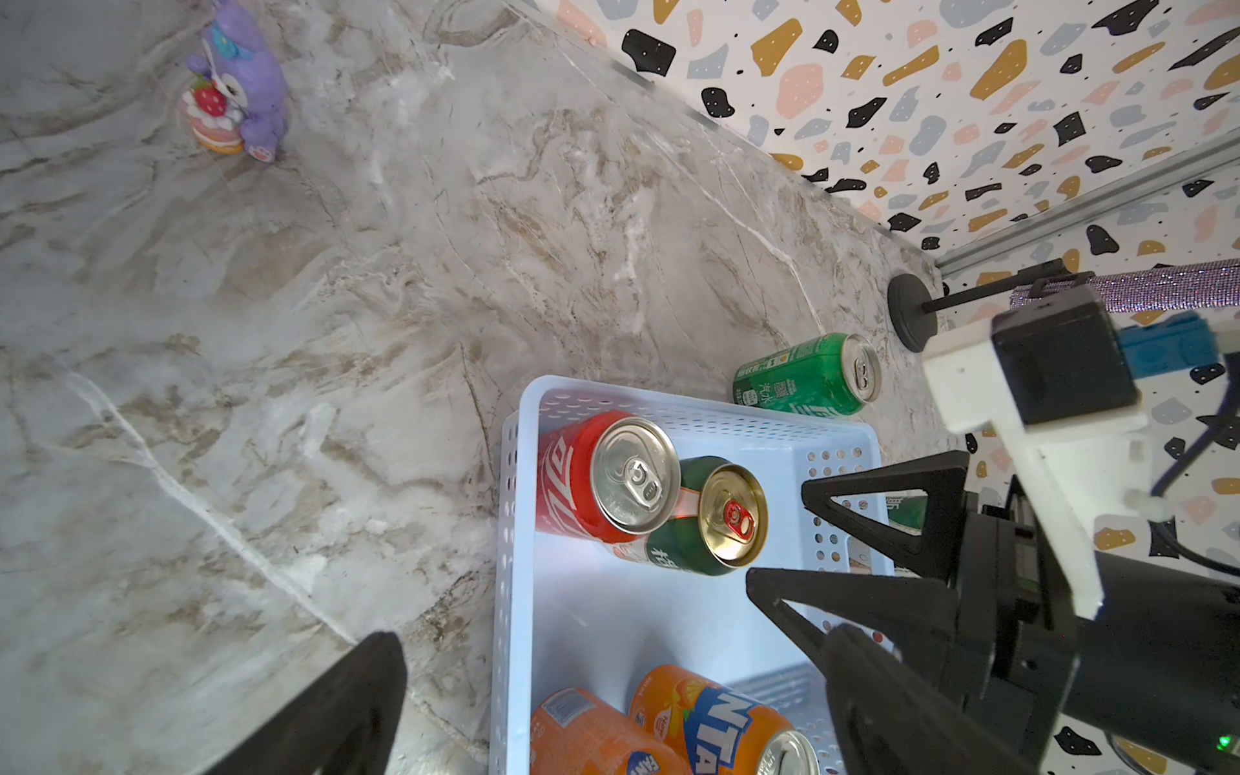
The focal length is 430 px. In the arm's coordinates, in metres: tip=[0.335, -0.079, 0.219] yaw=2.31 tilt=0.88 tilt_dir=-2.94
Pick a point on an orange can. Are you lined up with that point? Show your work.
Orange can: pixel (730, 735)
Spot straight below the gripper: (434, 571)
Error right in the picture ≈ 0.146 m
Error up in the picture ≈ -0.080 m
Picture right, in the arm's axes = (cos(yaw), sin(yaw)) = (cos(2.31), sin(2.31)) = (-0.674, 0.739)
Picture up, in the arm's axes = (-sin(yaw), cos(yaw)) = (-0.739, -0.674)
Move = error right × picture right + error up × picture up = 0.146 × (-0.674, 0.739) + (-0.080) × (-0.739, -0.674) = (-0.039, 0.162) m
New position = tip + move = (0.335, -0.079) + (-0.039, 0.162) = (0.296, 0.083) m
Distance to move = √((-0.039)² + 0.162²) = 0.167 m
Lined up (within 0.02 m)? 0.167 ≥ 0.02, so no
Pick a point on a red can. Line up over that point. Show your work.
Red can: pixel (609, 464)
Spot straight below the gripper: (434, 571)
Error right in the picture ≈ 0.054 m
Error up in the picture ≈ 0.052 m
Picture right, in the arm's axes = (cos(yaw), sin(yaw)) = (cos(2.31), sin(2.31)) = (-0.674, 0.739)
Picture up, in the arm's axes = (-sin(yaw), cos(yaw)) = (-0.739, -0.674)
Move = error right × picture right + error up × picture up = 0.054 × (-0.674, 0.739) + 0.052 × (-0.739, -0.674) = (-0.075, 0.005) m
New position = tip + move = (0.335, -0.079) + (-0.075, 0.005) = (0.260, -0.074) m
Distance to move = √((-0.075)² + 0.005²) = 0.075 m
Lined up before the move (within 0.02 m)? 0.075 ≥ 0.02, so no
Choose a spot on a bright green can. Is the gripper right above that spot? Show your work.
Bright green can: pixel (820, 378)
Spot straight below the gripper: (434, 571)
Error right in the picture ≈ 0.255 m
Error up in the picture ≈ 0.129 m
Picture right, in the arm's axes = (cos(yaw), sin(yaw)) = (cos(2.31), sin(2.31)) = (-0.674, 0.739)
Picture up, in the arm's axes = (-sin(yaw), cos(yaw)) = (-0.739, -0.674)
Move = error right × picture right + error up × picture up = 0.255 × (-0.674, 0.739) + 0.129 × (-0.739, -0.674) = (-0.267, 0.101) m
New position = tip + move = (0.335, -0.079) + (-0.267, 0.101) = (0.068, 0.022) m
Distance to move = √((-0.267)² + 0.101²) = 0.285 m
Lined up (within 0.02 m)? 0.285 ≥ 0.02, so no
